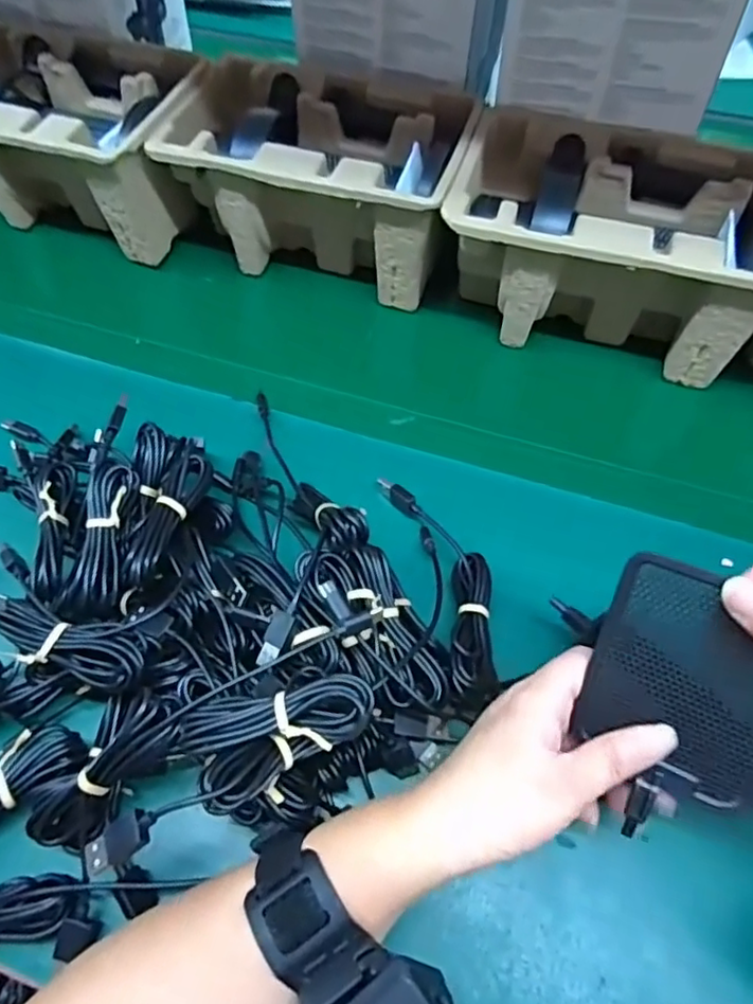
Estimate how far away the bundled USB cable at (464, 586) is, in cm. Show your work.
Endpoints: (397, 484), (479, 712)
Real size ≈ 14.1 cm
Apparent size = √((479 − 397)² + (712 − 484)²) = 242 px
Focal length ≈ 650 px
Depth = focal length × real size ÷ apparent size = 650 × 14.1 ÷ 242 = 37.9 cm
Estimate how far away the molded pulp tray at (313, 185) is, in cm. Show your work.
Endpoints: (146, 142), (439, 209)
Real size ≈ 24.2 cm
Apparent size = √((439 − 146)² + (209 − 142)²) = 301 px
Depth = focal length × real size ÷ apparent size = 650 × 24.2 ÷ 301 = 52.3 cm
